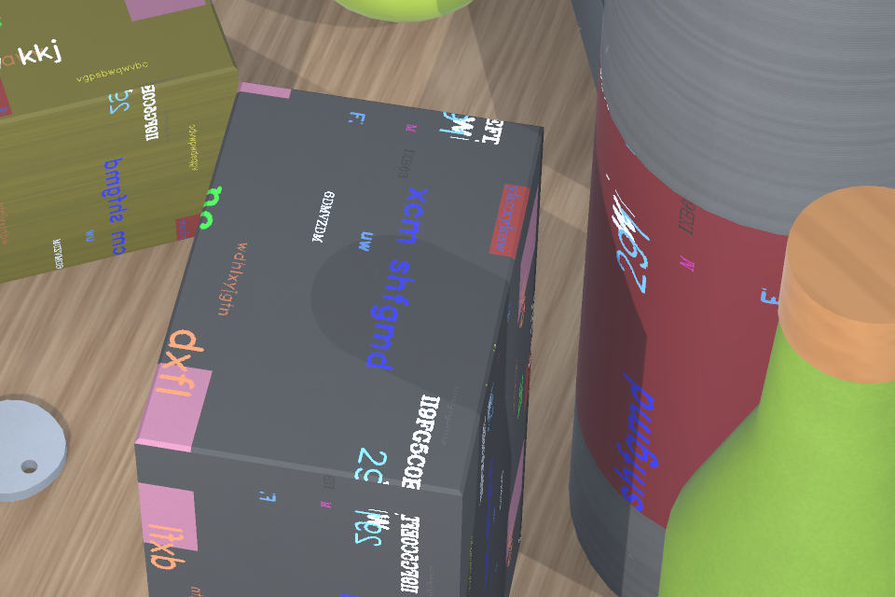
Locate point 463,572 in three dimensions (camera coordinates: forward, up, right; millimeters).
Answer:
(696, -54, 3)

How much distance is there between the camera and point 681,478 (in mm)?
780

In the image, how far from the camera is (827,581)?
0.646 m

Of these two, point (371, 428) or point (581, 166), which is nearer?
point (371, 428)

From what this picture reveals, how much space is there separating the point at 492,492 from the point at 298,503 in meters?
0.069

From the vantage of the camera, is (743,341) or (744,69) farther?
(743,341)

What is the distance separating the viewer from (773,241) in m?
0.705

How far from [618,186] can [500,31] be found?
0.718ft

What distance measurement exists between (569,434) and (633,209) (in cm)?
14.5

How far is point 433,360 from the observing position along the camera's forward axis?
2.246 feet

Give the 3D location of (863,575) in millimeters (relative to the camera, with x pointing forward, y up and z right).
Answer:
(645, -50, 76)

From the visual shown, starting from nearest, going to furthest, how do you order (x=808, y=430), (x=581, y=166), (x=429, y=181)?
1. (x=808, y=430)
2. (x=429, y=181)
3. (x=581, y=166)

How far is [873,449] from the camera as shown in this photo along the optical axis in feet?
2.046

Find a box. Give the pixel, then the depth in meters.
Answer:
[347, 357], 0.685 meters

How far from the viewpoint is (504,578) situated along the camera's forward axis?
2.658 ft

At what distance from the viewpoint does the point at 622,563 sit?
2.699ft

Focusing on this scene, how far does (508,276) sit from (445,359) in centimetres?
2.4

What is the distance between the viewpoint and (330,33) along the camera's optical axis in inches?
37.04
